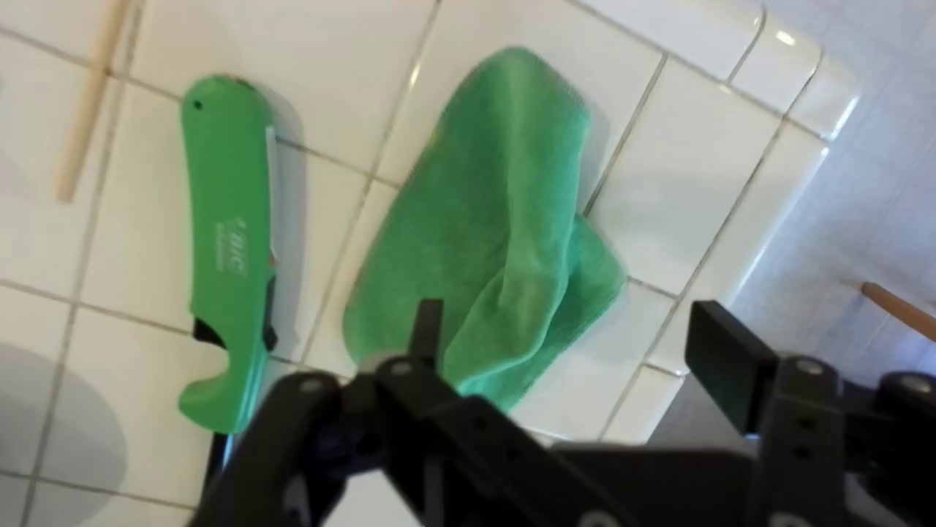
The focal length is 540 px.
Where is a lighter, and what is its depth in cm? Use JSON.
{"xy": [227, 235], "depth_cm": 24.5}
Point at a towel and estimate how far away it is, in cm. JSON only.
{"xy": [469, 241], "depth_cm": 27.5}
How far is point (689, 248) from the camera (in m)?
0.31
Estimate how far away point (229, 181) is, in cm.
23.6
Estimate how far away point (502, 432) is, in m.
0.09
